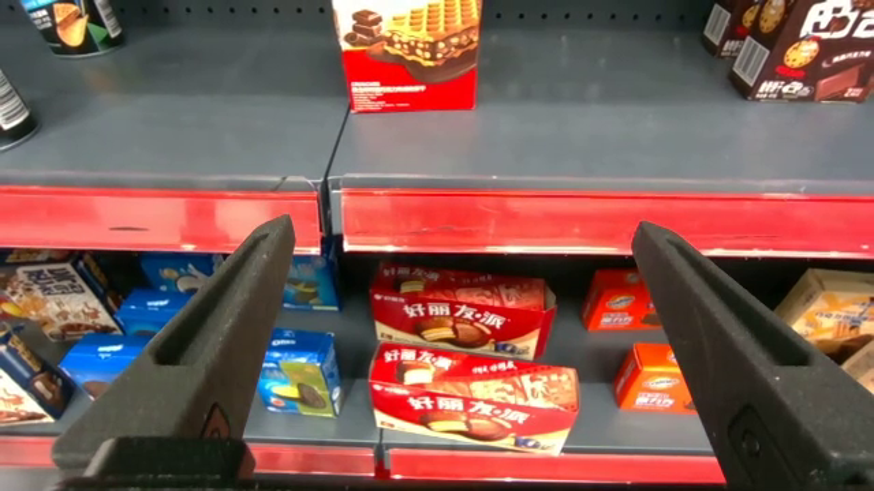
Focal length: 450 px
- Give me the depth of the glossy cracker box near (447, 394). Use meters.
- approximately 0.495 m
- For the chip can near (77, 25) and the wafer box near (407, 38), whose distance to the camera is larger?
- the chip can
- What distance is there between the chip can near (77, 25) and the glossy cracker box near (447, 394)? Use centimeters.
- approximately 51.6 cm
